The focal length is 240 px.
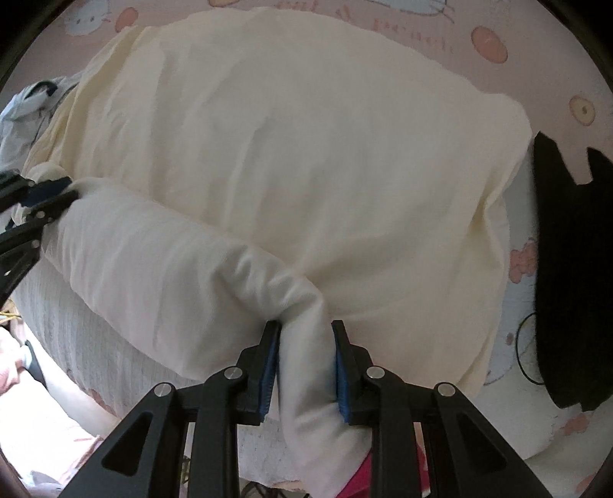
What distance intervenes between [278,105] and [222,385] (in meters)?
0.16

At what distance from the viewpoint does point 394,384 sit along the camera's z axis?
6.6 cm

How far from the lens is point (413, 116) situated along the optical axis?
12.4cm

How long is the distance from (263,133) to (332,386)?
0.15 metres

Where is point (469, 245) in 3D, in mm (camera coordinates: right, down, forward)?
(107, -10, 126)

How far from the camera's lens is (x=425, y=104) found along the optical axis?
0.12 m

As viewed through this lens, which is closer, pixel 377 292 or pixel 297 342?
pixel 297 342

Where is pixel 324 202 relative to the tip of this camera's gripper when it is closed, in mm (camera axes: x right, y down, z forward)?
(10, -69, 2)

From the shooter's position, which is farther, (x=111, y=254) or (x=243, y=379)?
(x=111, y=254)

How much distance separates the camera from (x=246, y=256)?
0.10m

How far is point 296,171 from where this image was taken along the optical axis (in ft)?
0.43

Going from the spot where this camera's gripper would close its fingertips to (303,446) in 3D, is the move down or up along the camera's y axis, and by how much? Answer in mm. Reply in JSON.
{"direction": "down", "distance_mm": 38}

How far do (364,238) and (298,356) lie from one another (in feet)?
0.23

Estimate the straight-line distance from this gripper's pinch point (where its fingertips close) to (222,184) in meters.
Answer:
0.10

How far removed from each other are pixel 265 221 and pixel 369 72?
137 millimetres

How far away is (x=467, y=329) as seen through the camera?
0.12 m

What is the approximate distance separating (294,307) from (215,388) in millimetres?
47

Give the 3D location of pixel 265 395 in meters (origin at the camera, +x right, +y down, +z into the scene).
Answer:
(-0.013, 0.047, 0.071)

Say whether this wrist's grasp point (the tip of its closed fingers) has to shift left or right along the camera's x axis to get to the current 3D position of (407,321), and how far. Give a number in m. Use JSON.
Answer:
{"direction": "right", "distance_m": 0.057}

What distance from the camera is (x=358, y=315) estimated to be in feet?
0.41

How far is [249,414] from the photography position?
0.199 ft

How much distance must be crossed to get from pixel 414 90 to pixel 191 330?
20.6 cm

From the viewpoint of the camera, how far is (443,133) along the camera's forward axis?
12.2cm

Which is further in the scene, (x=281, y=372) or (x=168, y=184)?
(x=168, y=184)

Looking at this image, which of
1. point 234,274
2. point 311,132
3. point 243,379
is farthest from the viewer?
point 311,132

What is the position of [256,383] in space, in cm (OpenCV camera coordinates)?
(-1.6, 4.1, 7.0)

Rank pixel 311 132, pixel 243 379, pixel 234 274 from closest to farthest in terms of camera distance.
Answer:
1. pixel 243 379
2. pixel 234 274
3. pixel 311 132
